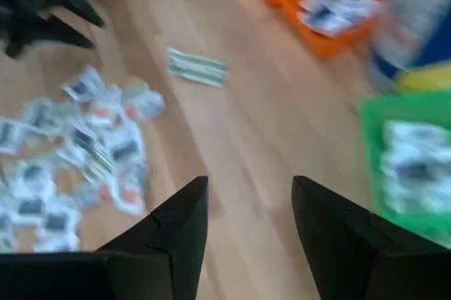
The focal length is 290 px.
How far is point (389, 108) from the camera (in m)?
0.286
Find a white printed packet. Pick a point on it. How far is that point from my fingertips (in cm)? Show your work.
Where the fingertips would meet: at (254, 185), depth ≈ 10.9 cm
White printed packet: at (4, 142), depth ≈ 43.1 cm
Ahead = object depth - fingertip depth = 43.1 - 10.9 = 32.2 cm
Right of the fingertips ≈ -34.1 cm
Down from the fingertips ≈ -0.8 cm
Straight-line distance = √(ahead² + right² + down²) = √(32.2² + (-34.1)² + (-0.8)²) = 46.9 cm
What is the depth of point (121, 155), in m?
0.381
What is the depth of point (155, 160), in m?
0.370
